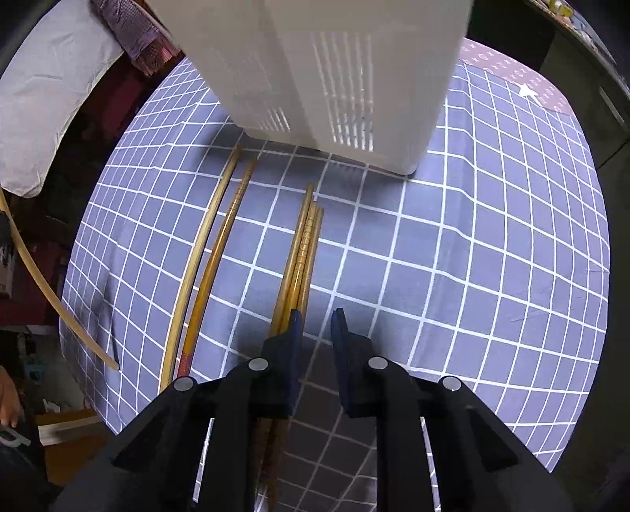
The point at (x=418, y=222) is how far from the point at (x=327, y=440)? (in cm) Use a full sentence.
The actual distance between the point at (x=327, y=440) and the point at (x=418, y=222) is close to 14.5 centimeters.
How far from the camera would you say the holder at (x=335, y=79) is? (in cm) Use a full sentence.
In camera coordinates, the holder at (x=335, y=79) has a depth of 8.5 centimeters.
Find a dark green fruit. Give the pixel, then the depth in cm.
This image doesn't seem to have a dark green fruit in it.
